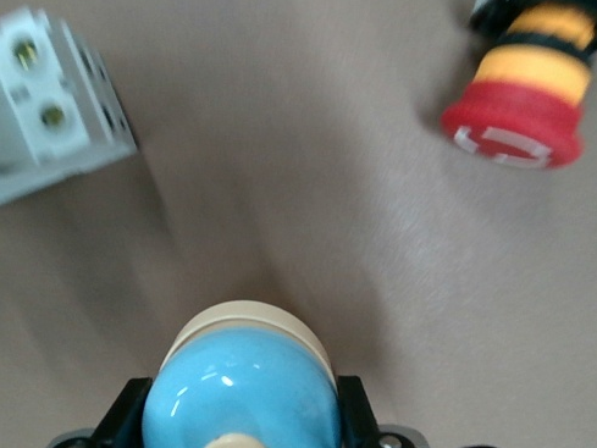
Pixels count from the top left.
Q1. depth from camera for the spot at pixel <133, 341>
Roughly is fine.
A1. about 7 in

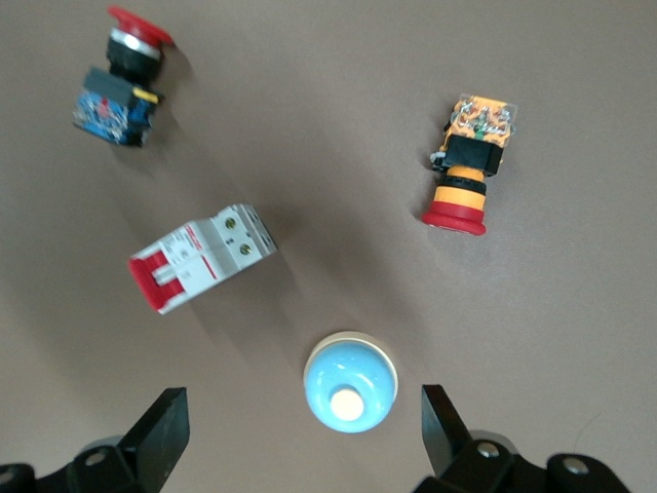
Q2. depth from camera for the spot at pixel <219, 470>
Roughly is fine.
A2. about 12 in

